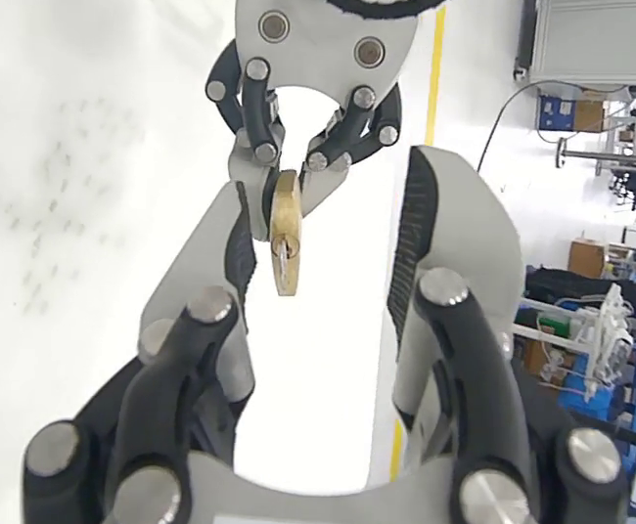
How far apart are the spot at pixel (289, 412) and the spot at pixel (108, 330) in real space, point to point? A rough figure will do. about 259 mm
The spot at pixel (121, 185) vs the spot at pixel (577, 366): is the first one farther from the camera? no
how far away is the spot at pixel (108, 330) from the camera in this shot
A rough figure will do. about 346 mm
